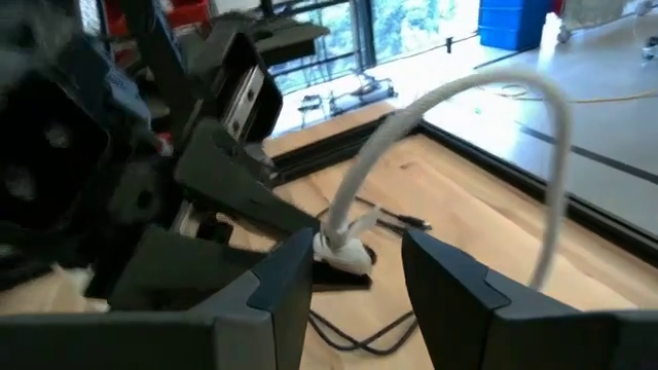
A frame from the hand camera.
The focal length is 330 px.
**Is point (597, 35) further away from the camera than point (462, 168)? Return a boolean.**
True

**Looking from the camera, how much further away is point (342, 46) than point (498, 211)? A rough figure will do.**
About 3.0 m

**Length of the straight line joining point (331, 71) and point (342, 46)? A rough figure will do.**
About 0.3 m

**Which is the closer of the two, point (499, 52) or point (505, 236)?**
Point (505, 236)

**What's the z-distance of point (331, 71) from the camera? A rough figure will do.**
About 3.5 m

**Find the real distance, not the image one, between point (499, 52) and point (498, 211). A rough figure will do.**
About 3.8 m

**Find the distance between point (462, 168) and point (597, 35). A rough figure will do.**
About 4.3 m

